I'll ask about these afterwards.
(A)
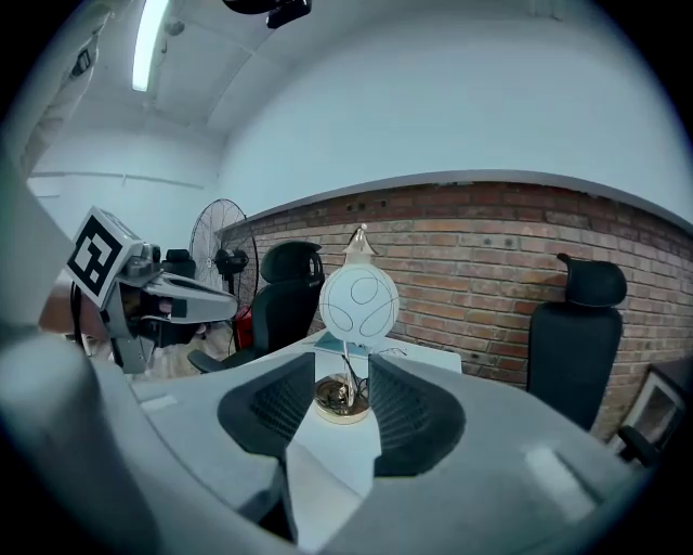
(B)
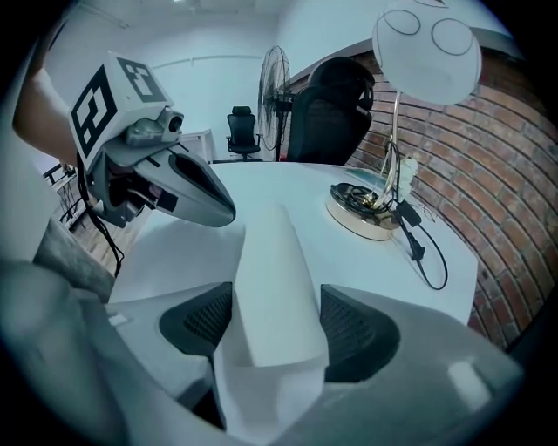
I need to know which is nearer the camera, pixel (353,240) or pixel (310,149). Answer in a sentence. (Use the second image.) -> Measured from the camera, the closer of pixel (353,240) and pixel (310,149) is pixel (353,240).
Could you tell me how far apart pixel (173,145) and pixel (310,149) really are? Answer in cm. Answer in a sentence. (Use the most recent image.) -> The direct distance between pixel (173,145) and pixel (310,149) works out to 46.1 cm.
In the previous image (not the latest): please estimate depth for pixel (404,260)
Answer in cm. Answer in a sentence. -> Seen from the camera, pixel (404,260) lies at a depth of 70.1 cm.
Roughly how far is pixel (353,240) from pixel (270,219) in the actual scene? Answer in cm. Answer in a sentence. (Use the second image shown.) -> From pixel (353,240) to pixel (270,219) it is 12.7 cm.
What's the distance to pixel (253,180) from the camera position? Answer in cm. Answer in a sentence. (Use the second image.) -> Pixel (253,180) sits 30.1 cm from the camera.
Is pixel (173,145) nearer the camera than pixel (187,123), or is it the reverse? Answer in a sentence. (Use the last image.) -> From the camera's viewpoint, the closer of pixel (173,145) and pixel (187,123) is pixel (173,145).
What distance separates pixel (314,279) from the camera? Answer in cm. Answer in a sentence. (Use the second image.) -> The depth of pixel (314,279) is 13.2 cm.
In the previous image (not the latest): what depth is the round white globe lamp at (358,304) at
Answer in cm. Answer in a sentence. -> In camera coordinates, the round white globe lamp at (358,304) has a depth of 21.1 cm.
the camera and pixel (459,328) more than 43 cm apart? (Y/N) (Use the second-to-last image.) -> Y
